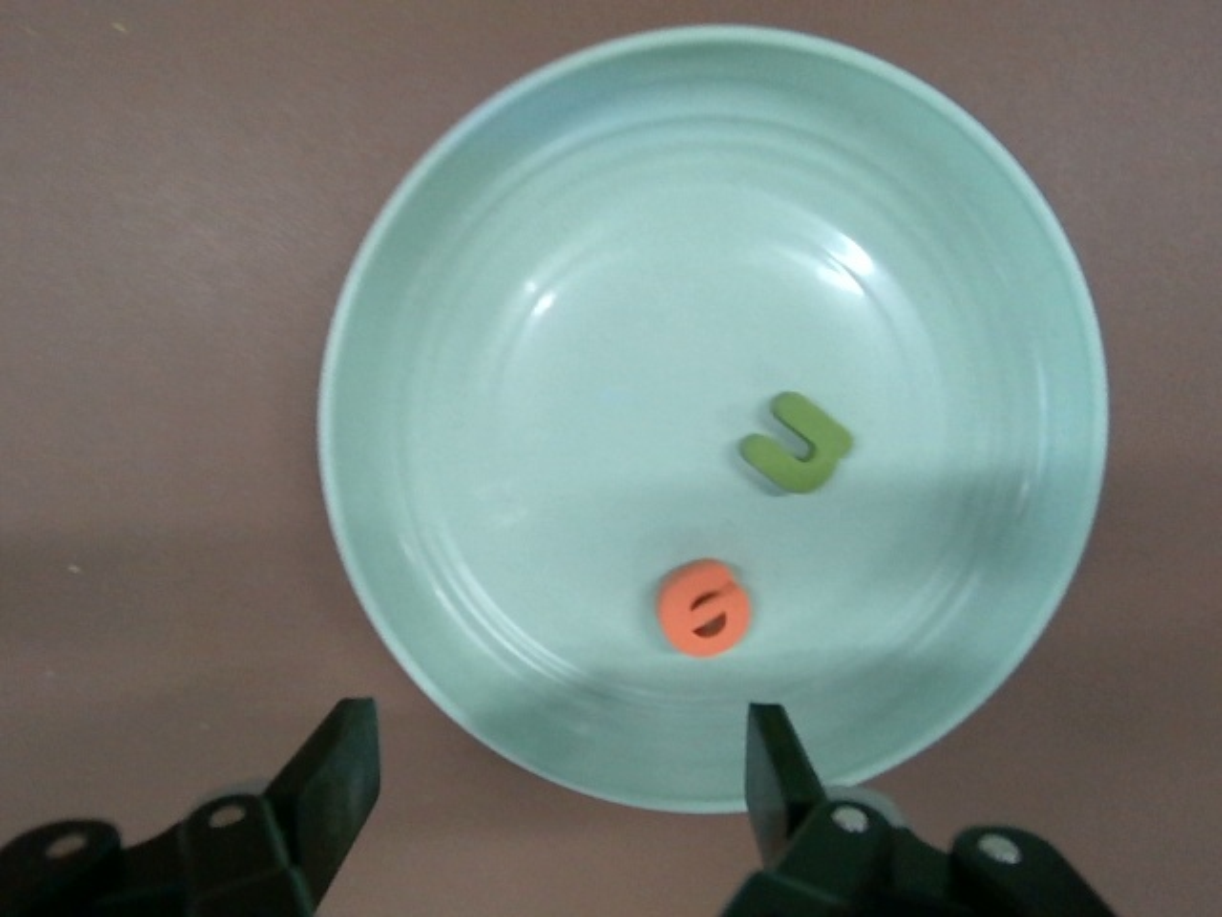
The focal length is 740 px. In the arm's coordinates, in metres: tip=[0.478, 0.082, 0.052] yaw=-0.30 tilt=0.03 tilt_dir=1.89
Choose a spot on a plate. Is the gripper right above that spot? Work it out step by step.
Plate: at (694, 224)
Where the gripper would land: (579, 655)
Error right in the image ≈ 0.032 m
Error up in the image ≈ 0.119 m
Image right, in the arm's axes = (cos(yaw), sin(yaw)) = (cos(-0.30), sin(-0.30)) = (0.955, -0.296)
Image up, in the arm's axes = (-sin(yaw), cos(yaw)) = (0.296, 0.955)
Move = error right · image right + error up · image up = 0.032 · (0.955, -0.296) + 0.119 · (0.296, 0.955) = (0.066, 0.104) m
Target = tip + move = (0.478, 0.082) + (0.066, 0.104) = (0.544, 0.186) m
Length of the move = √(0.066² + 0.104²) = 0.123 m
Lined up (within 0.02 m)? 0.123 ≥ 0.02, so no
